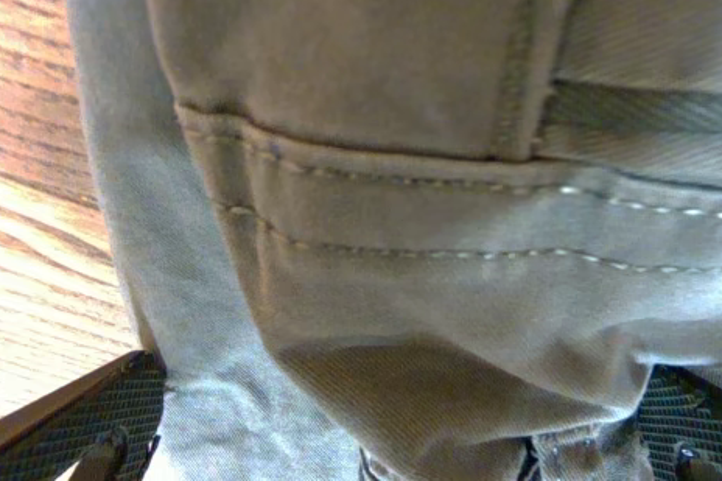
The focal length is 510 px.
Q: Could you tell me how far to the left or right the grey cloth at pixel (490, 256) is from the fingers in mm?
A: Right by 15 mm
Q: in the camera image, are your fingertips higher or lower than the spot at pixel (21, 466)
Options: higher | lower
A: higher
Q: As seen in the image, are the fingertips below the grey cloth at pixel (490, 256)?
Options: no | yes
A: yes
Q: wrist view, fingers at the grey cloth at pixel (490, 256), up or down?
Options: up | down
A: up
